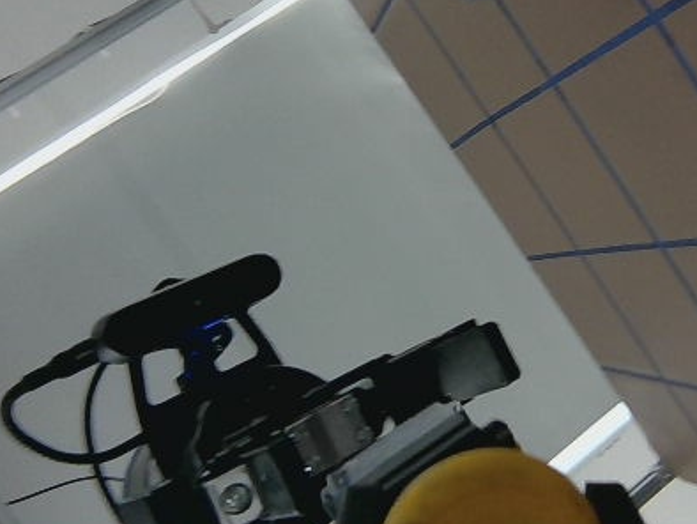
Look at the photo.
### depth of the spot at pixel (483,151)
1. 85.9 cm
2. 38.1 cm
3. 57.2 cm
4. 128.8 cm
4. 128.8 cm

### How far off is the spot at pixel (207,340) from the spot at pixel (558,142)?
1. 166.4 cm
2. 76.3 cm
2. 76.3 cm

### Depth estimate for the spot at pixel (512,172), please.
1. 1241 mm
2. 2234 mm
1. 1241 mm

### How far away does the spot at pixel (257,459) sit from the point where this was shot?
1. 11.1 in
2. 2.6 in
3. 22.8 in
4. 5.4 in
1. 11.1 in

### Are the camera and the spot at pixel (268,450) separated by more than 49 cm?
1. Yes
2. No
2. No

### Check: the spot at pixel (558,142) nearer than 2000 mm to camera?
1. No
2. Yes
2. Yes

